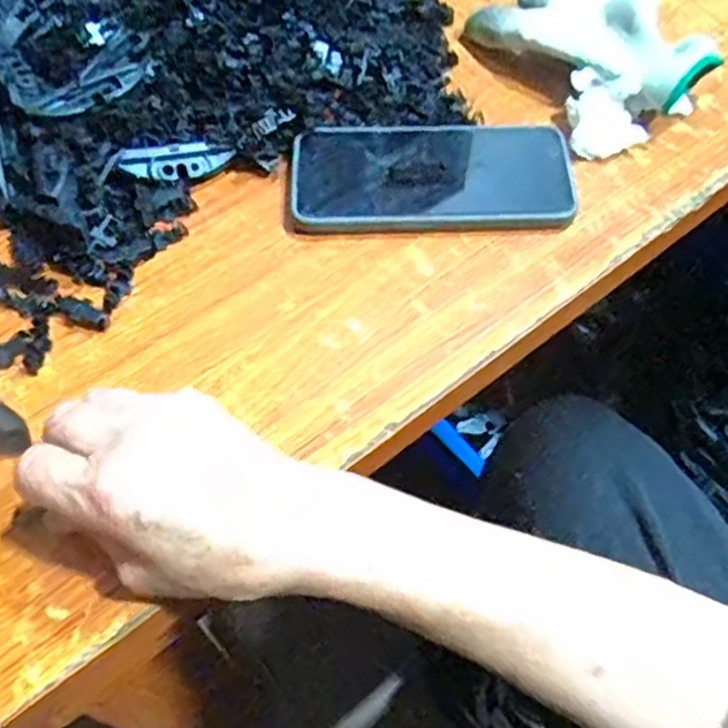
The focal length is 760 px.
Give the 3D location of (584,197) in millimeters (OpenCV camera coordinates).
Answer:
(132, -99, 457)

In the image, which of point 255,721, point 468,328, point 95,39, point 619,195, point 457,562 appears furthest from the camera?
point 255,721

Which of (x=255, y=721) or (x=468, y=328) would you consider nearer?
(x=468, y=328)

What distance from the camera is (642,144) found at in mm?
471

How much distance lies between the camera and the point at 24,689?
31.7 cm

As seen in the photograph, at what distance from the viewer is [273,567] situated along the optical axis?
0.984 feet

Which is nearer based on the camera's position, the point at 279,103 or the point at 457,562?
the point at 457,562

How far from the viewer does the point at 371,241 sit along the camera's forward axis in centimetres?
44.1

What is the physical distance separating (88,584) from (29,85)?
31.6cm

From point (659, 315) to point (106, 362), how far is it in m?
0.59

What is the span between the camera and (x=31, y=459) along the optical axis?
0.30 meters

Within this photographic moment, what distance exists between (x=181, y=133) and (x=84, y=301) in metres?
0.12

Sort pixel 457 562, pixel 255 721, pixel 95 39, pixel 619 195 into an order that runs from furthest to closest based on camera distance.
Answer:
1. pixel 255 721
2. pixel 95 39
3. pixel 619 195
4. pixel 457 562

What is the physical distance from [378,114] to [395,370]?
0.19 meters

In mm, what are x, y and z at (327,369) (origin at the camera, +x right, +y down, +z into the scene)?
(-19, 3, 396)

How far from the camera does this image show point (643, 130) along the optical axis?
1.506 feet

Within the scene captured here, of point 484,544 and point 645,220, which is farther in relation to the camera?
point 645,220

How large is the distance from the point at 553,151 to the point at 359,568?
281mm

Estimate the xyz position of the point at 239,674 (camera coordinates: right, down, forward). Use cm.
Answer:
(-13.3, 33.1, 81.5)

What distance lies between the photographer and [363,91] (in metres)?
0.49

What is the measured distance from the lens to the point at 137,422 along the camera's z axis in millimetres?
311

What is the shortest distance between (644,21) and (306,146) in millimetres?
230

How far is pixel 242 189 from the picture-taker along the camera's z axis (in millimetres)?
470
